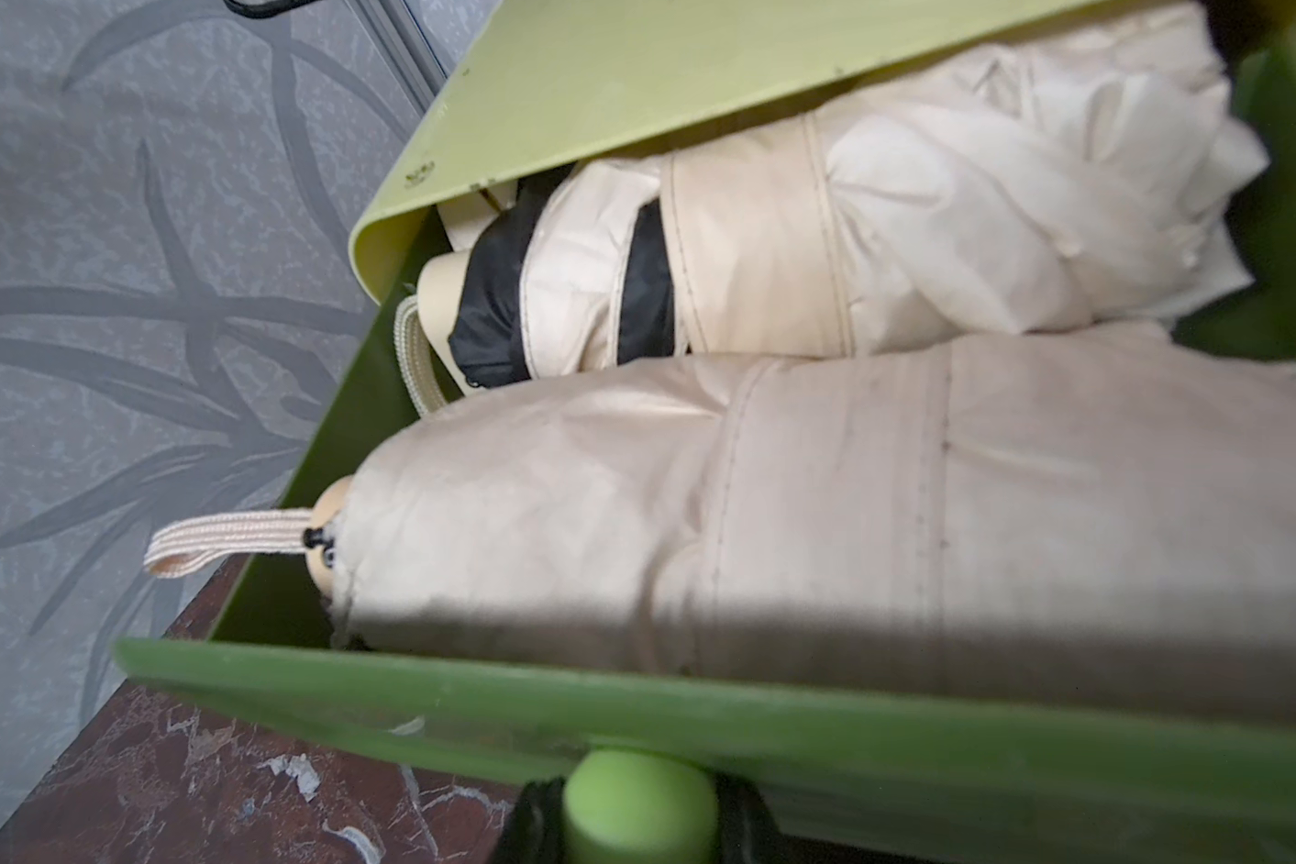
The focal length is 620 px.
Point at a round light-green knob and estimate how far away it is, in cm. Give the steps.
Position in the image: (640, 803)
Endpoints: (565, 846), (714, 846)
Span in pixels = 714 - 565 = 149 px
Physical span ≈ 1.9 cm
Distance from the camera = focal length × physical span / span in pixels = 620 × 1.9 / 149 = 7.9 cm
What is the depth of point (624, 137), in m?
0.12
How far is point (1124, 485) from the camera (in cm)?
6.9
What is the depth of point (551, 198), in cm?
13.1
